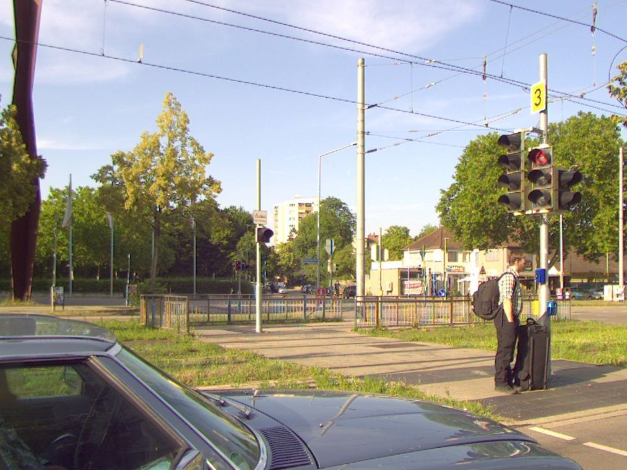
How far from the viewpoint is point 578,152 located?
5268 cm

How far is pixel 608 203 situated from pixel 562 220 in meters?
4.22

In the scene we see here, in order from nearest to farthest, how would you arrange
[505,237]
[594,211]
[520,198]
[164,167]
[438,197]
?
[520,198] → [164,167] → [594,211] → [438,197] → [505,237]

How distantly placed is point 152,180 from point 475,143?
34.3 meters

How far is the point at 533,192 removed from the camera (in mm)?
8412

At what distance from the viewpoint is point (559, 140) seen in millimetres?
54046

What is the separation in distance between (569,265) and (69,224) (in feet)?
200

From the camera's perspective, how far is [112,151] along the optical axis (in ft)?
97.5

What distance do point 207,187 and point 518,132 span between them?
24570 millimetres

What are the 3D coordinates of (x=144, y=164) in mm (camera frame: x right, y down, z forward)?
(-8920, -3551, 31965)

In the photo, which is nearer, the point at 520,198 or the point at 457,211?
the point at 520,198

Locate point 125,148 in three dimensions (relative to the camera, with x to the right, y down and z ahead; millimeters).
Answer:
(-9607, -4207, 30937)

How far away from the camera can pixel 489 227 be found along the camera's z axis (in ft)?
199

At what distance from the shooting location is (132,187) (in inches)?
1134

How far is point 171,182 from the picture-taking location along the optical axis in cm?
3356

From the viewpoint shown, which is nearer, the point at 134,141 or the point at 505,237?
the point at 134,141

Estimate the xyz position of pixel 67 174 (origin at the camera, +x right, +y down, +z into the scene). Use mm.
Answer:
(-20892, -4878, 51078)

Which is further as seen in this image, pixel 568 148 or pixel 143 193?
pixel 568 148

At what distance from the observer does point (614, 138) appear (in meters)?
61.1

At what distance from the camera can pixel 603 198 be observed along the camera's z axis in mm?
55876

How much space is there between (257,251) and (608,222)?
40.8m

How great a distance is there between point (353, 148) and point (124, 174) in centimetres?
1393

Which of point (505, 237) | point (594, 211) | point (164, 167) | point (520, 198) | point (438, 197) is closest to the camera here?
point (520, 198)
